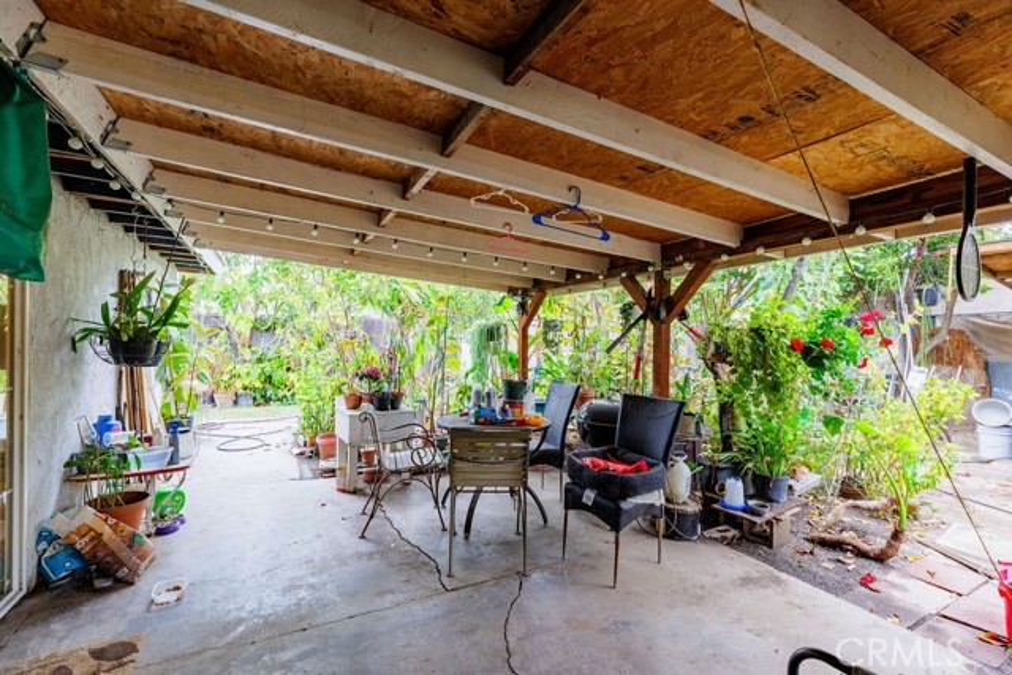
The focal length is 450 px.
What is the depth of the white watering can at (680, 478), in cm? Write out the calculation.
Opposite edges: (681, 453), (675, 504)
Physical size: about 37.8 cm
Apparent size = sqrt((681 - 675)^2 + (504 - 453)^2) = 51 px
Distance = focal length * physical size / apparent size = 450 * 37.8 / 51 = 333.5 cm
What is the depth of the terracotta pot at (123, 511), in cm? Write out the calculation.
Opposite edges: (88, 500), (143, 526)
Physical size: about 38.4 cm
Apparent size = sqrt((143 - 88)^2 + (526 - 500)^2) = 61 px
Distance = focal length * physical size / apparent size = 450 * 38.4 / 61 = 283.3 cm
